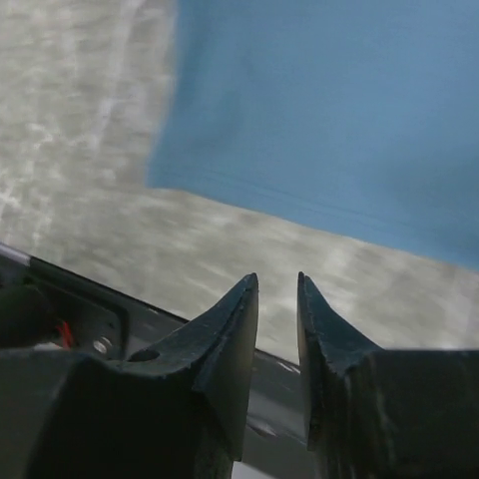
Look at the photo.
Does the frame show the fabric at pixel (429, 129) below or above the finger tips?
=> above
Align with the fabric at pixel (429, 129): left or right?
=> right
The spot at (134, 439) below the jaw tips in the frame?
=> yes
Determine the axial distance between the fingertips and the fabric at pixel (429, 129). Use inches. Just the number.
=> 3.8
